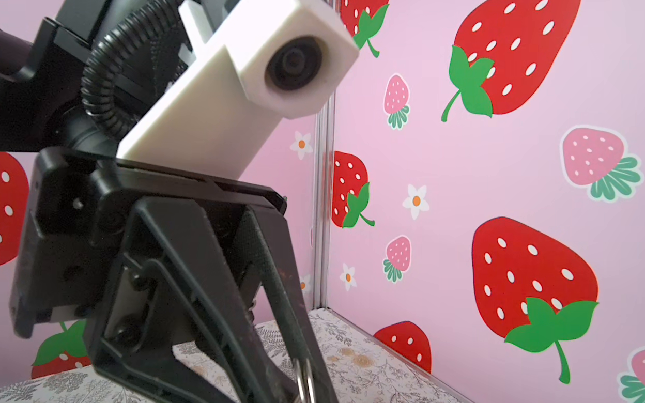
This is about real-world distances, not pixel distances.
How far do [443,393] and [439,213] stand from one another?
28.6cm

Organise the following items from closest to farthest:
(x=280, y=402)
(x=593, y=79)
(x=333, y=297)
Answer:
(x=280, y=402)
(x=593, y=79)
(x=333, y=297)

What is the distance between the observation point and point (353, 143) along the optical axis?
2.689 ft

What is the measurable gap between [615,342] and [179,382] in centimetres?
51.3

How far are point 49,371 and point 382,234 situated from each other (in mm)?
684

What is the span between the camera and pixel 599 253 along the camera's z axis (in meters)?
0.43

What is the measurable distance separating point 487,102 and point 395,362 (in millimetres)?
449

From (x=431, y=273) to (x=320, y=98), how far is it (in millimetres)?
568

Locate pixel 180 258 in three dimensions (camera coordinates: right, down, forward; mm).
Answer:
(-43, 16, 102)

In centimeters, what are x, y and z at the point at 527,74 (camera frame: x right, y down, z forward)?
(28.8, -16.4, 50.7)

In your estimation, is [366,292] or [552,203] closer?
[552,203]

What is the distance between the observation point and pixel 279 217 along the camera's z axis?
15.3 cm

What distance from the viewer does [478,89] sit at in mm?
567

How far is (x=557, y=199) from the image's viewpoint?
18.56 inches

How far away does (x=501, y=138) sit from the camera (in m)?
0.54

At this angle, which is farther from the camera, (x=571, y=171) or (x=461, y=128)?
(x=461, y=128)

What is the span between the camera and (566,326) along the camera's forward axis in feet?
1.49

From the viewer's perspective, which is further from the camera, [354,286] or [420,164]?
[354,286]

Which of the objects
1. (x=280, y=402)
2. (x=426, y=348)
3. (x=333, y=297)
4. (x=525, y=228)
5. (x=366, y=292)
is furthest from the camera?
(x=333, y=297)

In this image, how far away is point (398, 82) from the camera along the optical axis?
2.314 ft

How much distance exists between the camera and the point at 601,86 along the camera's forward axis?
0.44 metres

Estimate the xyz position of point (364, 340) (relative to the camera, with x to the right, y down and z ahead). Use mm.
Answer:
(87, 275, 712)

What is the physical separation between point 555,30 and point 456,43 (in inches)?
6.05
